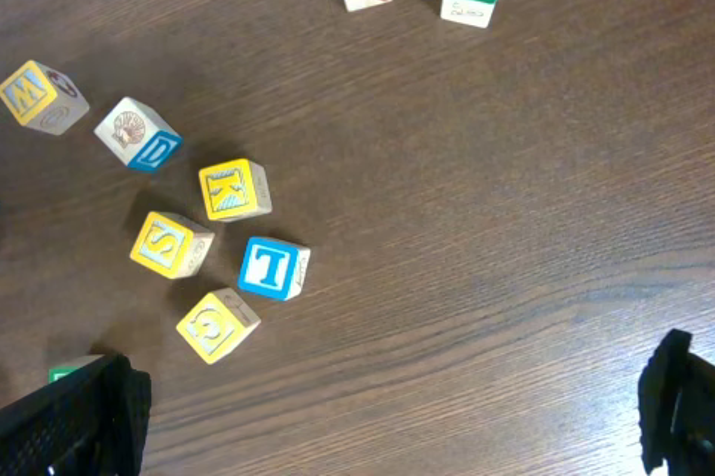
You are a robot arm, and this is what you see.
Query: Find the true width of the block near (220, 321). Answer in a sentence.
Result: I'd say 0.037 m.
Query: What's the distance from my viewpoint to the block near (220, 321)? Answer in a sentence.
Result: I'd say 0.272 m.
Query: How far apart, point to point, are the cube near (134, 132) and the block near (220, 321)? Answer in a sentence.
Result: They're about 0.122 m apart.
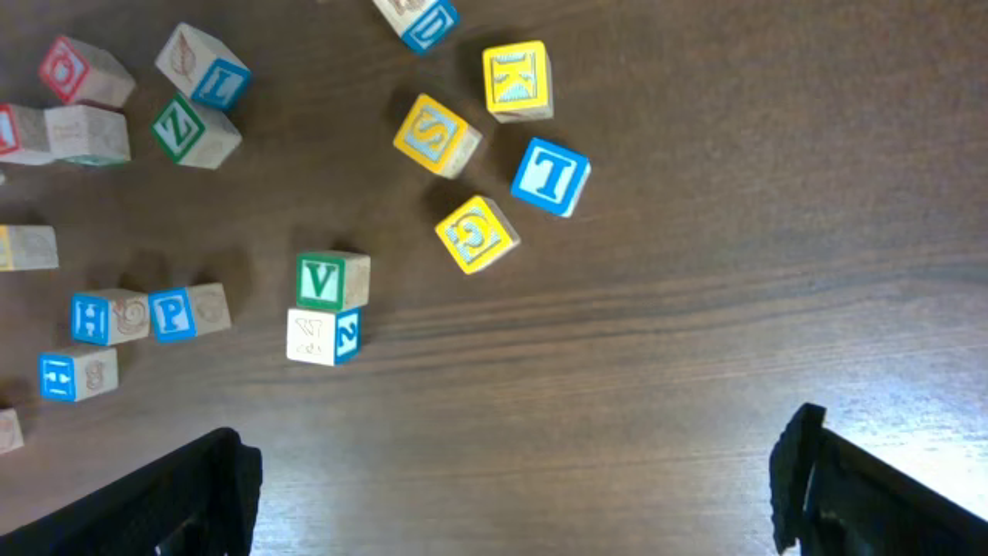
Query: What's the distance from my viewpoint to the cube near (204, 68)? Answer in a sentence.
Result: I'd say 0.282 m.
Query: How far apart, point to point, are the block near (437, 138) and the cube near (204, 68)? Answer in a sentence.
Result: They're about 0.146 m apart.
